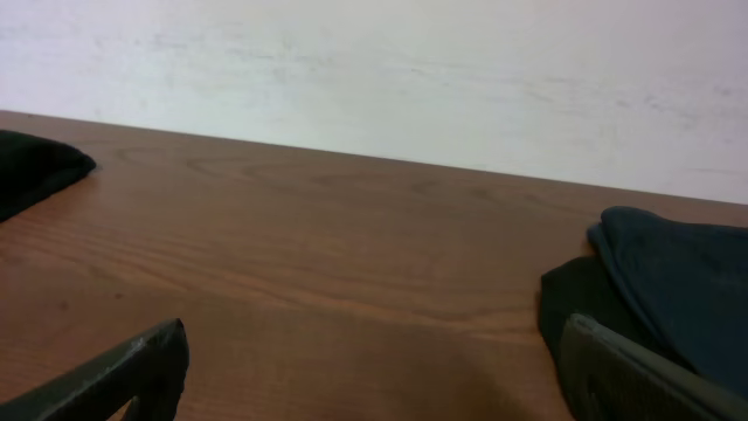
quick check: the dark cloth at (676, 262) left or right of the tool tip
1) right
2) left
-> 1) right
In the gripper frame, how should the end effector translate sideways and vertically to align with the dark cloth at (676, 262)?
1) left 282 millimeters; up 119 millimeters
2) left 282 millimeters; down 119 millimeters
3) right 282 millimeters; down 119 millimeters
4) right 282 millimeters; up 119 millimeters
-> 3) right 282 millimeters; down 119 millimeters
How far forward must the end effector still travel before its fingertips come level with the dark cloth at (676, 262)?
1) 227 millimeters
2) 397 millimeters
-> 1) 227 millimeters
